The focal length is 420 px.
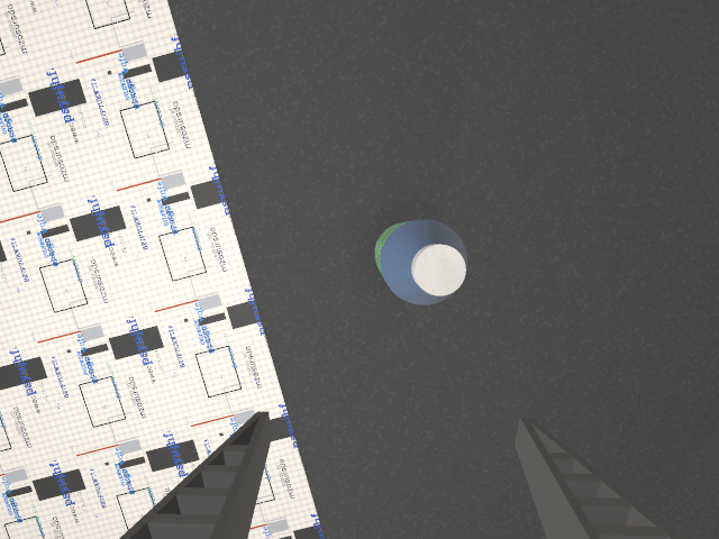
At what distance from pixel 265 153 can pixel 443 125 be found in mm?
181

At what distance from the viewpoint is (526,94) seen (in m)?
0.416

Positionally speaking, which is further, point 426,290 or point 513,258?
point 513,258

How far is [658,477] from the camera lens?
454 millimetres

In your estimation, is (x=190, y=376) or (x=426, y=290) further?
(x=190, y=376)

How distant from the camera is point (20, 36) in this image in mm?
1164

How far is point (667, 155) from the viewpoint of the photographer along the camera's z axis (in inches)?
16.60

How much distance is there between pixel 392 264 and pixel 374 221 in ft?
0.495

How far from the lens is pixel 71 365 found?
4.109 ft

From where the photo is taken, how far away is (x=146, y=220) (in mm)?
1212

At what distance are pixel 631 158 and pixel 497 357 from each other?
0.244 meters

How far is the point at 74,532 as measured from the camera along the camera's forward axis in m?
1.303

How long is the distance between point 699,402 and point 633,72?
35.3cm

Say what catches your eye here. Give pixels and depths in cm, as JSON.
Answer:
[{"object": "bottle", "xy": [428, 264], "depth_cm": 24.0}]

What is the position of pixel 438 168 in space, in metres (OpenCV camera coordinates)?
(0.080, -0.102, 0.422)

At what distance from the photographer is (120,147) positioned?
119.3 cm

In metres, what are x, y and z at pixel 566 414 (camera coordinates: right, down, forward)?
(0.223, 0.156, 0.447)

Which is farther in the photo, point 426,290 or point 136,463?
point 136,463
